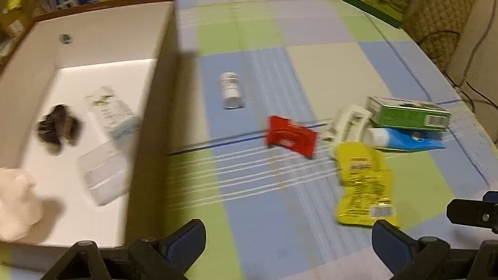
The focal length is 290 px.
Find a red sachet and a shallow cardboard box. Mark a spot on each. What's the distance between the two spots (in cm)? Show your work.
Red sachet: pixel (291, 137), depth ≈ 35.2 cm
Shallow cardboard box: pixel (155, 122), depth ≈ 26.3 cm
Difference across the image ≈ 13.3 cm
Depth difference = 35.2 − 26.3 = 8.9 cm
Total distance = √(difference across the image² + depth difference²) = √(13.3² + 8.9²) = 16.0 cm
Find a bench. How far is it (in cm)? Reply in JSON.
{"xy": [281, 53], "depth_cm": 46.3}
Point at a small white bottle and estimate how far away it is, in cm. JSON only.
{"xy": [232, 89], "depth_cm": 36.9}
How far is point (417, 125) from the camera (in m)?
0.374
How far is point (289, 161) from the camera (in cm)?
35.1
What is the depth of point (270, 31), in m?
0.494
